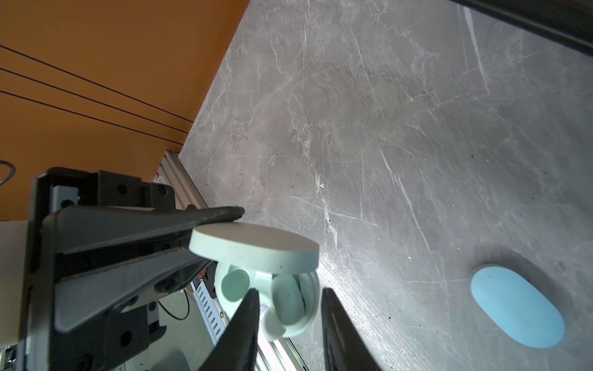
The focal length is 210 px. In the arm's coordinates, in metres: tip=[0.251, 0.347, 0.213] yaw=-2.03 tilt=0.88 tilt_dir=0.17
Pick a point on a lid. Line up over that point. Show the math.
Lid: at (256, 244)
Where the gripper would land: (304, 289)
Offset right in the picture: about 0.004 m
Offset up in the picture: about 0.024 m
Picture right, in the arm's axes = (cos(yaw), sin(yaw)) = (cos(-2.03), sin(-2.03)) = (-0.443, -0.896)
Picture up, in the arm's axes = (-sin(yaw), cos(yaw)) = (0.896, -0.443)
Move = offset right * picture right + offset up * picture up = 0.004 * (-0.443, -0.896) + 0.024 * (0.896, -0.443) = (0.020, -0.014) m
Target = tip + move = (0.251, 0.347) + (0.020, -0.014) = (0.271, 0.333) m
Distance to move = sqrt(0.020^2 + (-0.014)^2) = 0.024 m
Already lined up (within 0.02 m)? 0.024 >= 0.02, so no
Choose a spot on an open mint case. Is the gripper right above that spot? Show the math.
Open mint case: at (306, 316)
Where the gripper would land: (304, 289)
Offset right in the picture: about 0.000 m
Offset up in the picture: about -0.012 m
Picture right, in the arm's axes = (cos(yaw), sin(yaw)) = (cos(-2.03), sin(-2.03)) = (-0.443, -0.896)
Picture up, in the arm's axes = (-sin(yaw), cos(yaw)) = (0.896, -0.443)
Move = offset right * picture right + offset up * picture up = 0.000 * (-0.443, -0.896) + (-0.012) * (0.896, -0.443) = (-0.011, 0.005) m
Target = tip + move = (0.251, 0.347) + (-0.011, 0.005) = (0.240, 0.352) m
Distance to move = sqrt((-0.011)^2 + 0.005^2) = 0.012 m
Lined up (within 0.02 m)? 0.012 < 0.02, so yes
